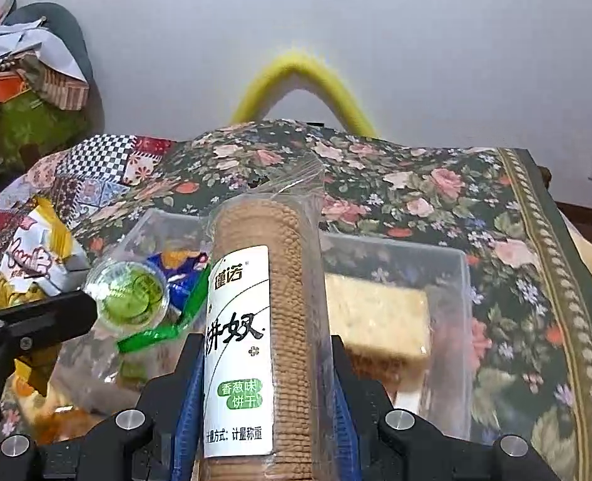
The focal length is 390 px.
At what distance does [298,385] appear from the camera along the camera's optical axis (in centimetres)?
8.7

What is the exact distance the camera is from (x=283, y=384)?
8.5 cm

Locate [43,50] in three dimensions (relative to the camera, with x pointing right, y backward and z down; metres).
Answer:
(-0.934, -1.109, -0.740)

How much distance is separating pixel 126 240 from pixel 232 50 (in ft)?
4.04

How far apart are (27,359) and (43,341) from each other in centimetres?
1.8

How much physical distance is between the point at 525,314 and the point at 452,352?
0.14m

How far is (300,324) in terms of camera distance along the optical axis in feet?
0.32

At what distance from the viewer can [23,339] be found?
0.10 meters

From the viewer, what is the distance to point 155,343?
20.2cm

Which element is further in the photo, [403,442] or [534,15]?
[534,15]

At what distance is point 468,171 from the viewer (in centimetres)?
49.6

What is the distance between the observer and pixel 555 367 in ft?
0.78

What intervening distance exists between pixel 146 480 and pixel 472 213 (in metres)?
0.45

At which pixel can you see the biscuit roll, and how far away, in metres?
(263, 377), 0.086 metres

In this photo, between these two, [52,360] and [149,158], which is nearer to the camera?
[52,360]

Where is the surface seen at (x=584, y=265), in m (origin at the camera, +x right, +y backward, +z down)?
(0.306, -0.324, 0.023)

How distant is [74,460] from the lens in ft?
0.20

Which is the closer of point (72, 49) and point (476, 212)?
point (476, 212)

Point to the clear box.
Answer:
[457,277]
